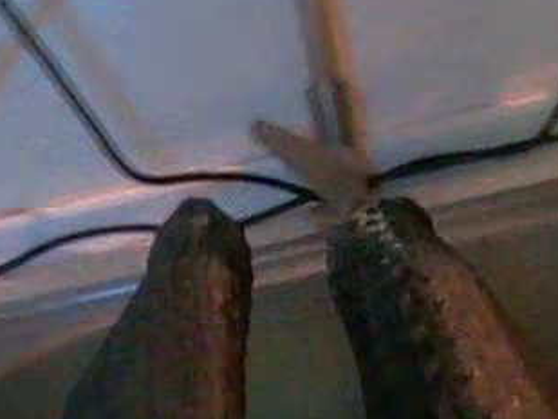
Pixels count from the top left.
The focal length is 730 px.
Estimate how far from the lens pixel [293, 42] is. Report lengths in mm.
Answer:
about 464 millimetres
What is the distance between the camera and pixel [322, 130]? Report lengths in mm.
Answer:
about 450 millimetres
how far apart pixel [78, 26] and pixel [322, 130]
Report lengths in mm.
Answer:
about 167 millimetres
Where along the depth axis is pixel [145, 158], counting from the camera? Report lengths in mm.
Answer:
about 483 millimetres
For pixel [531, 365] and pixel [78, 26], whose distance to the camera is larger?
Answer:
pixel [78, 26]
